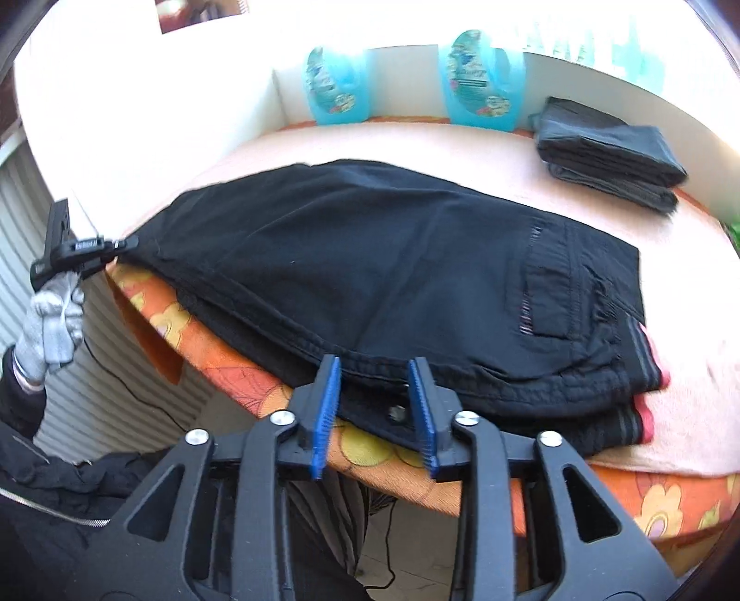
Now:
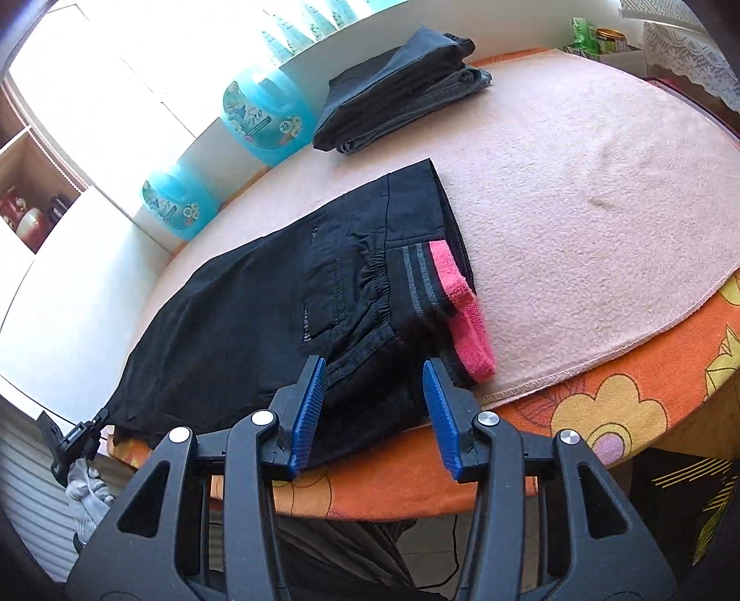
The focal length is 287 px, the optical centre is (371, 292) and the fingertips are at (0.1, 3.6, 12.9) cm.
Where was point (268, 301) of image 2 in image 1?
[473, 260]
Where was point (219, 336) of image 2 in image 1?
[392, 253]
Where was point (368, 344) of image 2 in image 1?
[608, 380]
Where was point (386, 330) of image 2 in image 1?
[625, 378]
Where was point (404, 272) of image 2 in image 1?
[629, 336]
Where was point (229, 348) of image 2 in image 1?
[411, 277]
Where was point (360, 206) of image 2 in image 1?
[584, 243]
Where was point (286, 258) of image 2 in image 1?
[500, 231]
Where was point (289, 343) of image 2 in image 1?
[501, 322]
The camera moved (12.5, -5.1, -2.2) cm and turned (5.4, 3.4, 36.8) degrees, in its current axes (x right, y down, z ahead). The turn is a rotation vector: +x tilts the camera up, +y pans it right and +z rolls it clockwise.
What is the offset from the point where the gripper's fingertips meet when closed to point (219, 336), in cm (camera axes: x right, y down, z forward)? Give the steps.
In image 1: (392, 253)
Lens distortion: too large to triangulate
Estimated depth: about 23.4 cm
Right of the camera: about -13.9 cm
Down from the camera: about 4.0 cm
Offset = (right, down, depth) - fingertips = (-13.9, 4.0, 23.4) - (0.1, 3.6, 12.9) = (-14.0, 0.4, 10.5) cm
Between the fingers? no
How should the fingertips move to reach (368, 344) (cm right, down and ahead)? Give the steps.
In image 1: (608, 380)
Lens distortion: too large to triangulate
Estimated depth: about 14.0 cm
Right of the camera = (x - centre x) * depth / focal length = (368 - 371) * 14.0 / 287 = -0.1 cm
Down from the camera = (y - centre y) * depth / focal length = (344 - 292) * 14.0 / 287 = 2.5 cm
Offset = (right, down, depth) - fingertips = (-0.1, 2.5, 14.0) - (0.1, 3.6, 12.9) = (-0.2, -1.1, 1.1) cm
Between the fingers? maybe
